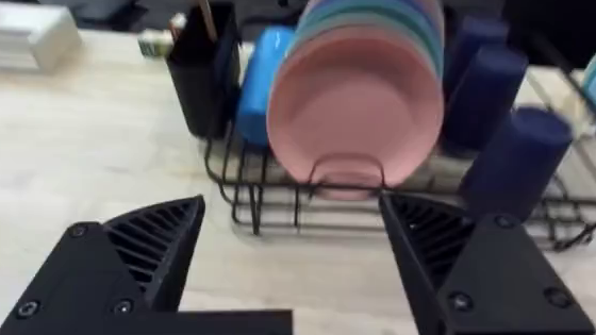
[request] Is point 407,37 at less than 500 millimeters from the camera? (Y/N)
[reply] Y
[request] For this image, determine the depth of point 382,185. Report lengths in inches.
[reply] Looks like 16.3 inches.
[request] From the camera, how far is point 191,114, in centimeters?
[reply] Estimated at 42.2 centimeters.
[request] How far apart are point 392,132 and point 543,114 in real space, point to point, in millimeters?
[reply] About 133 millimeters apart.
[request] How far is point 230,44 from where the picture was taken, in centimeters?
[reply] It's 45.6 centimeters away.
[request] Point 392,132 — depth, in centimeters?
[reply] Around 40.8 centimeters.
